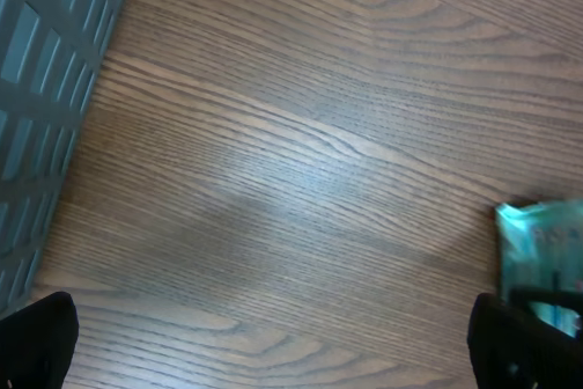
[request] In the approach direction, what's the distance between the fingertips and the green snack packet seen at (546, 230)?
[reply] 6.5 inches
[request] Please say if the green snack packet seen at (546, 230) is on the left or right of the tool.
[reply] right
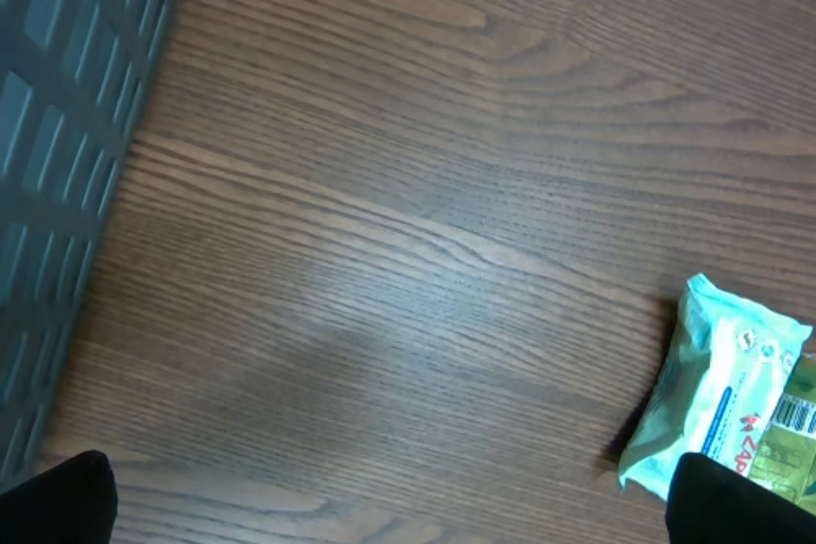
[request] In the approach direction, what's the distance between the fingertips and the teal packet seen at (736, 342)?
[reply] 6.7 inches
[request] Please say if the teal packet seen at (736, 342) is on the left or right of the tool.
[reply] right
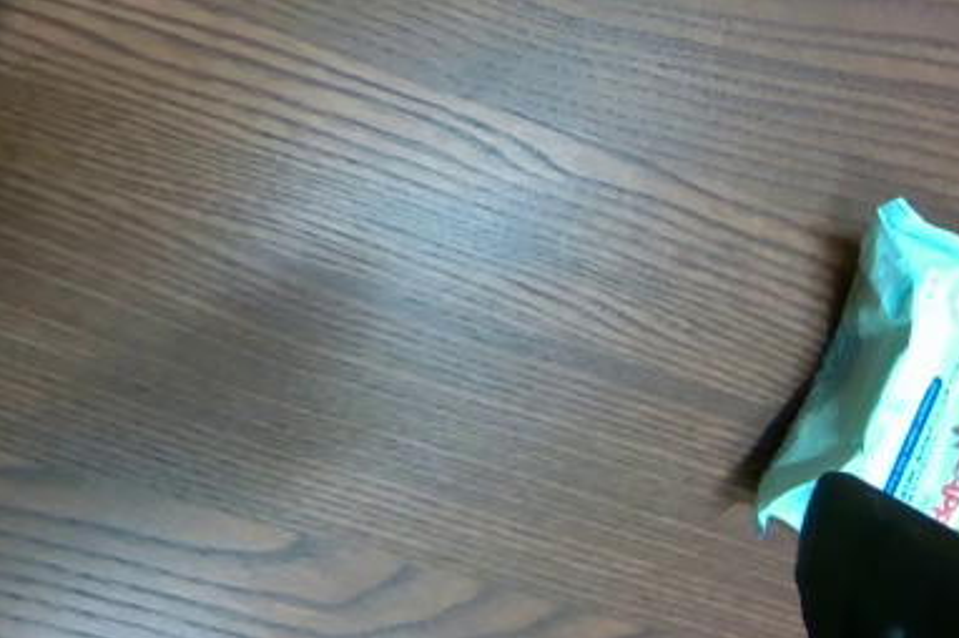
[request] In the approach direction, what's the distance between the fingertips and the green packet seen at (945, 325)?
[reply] 6.3 inches
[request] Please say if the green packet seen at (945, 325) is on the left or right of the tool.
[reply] right
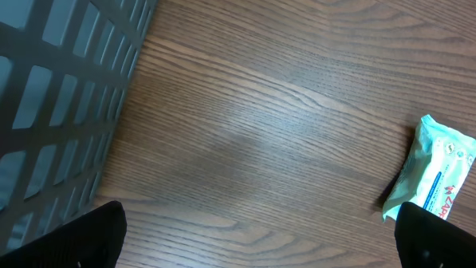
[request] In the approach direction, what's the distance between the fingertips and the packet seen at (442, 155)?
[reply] 6.3 inches
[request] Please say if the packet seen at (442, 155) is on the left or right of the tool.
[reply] right
